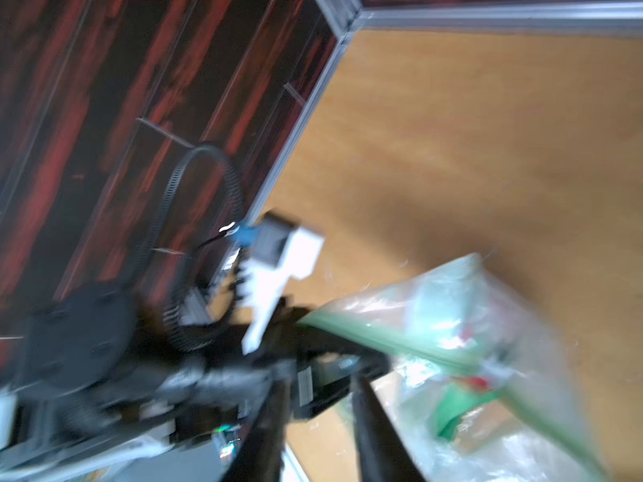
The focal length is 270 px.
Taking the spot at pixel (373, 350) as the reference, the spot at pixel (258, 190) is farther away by 51.2 cm.
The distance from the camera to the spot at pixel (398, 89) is 49.6 cm.
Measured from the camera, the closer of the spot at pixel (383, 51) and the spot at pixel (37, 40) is the spot at pixel (37, 40).
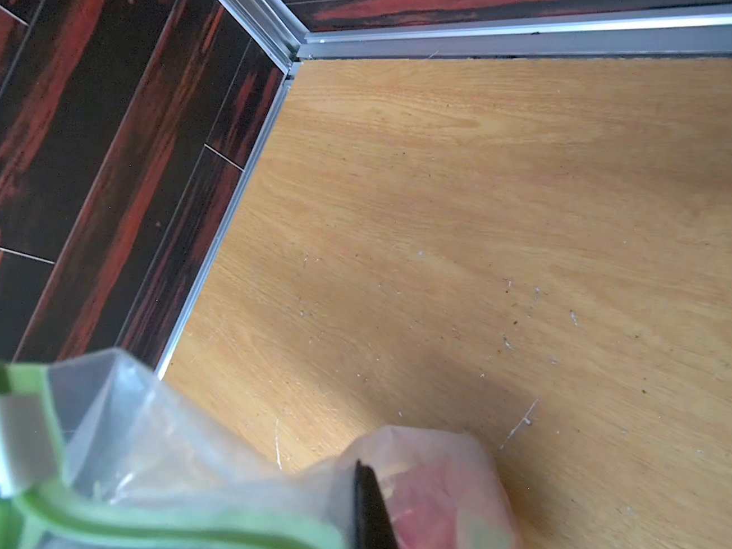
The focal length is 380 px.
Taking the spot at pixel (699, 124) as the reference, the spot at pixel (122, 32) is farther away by 15.8 cm.
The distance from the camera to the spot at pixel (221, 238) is 57.3 cm.
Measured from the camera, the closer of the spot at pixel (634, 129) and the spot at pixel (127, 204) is the spot at pixel (634, 129).
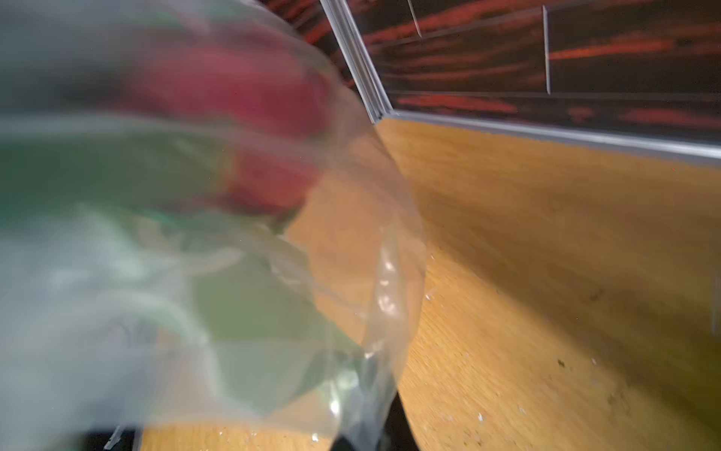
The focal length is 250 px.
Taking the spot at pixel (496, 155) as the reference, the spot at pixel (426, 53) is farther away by 9.1 cm.
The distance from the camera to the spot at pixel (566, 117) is 37.8 cm.
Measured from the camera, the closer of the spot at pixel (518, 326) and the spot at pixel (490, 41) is the spot at pixel (518, 326).
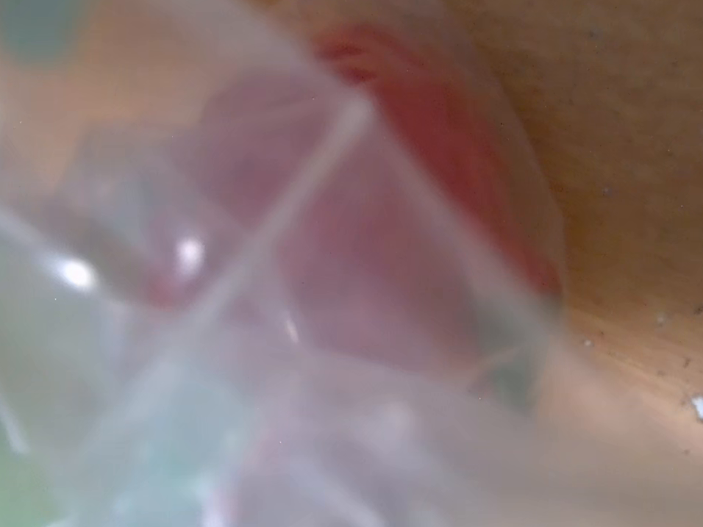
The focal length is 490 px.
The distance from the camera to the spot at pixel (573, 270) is 14.0 cm.
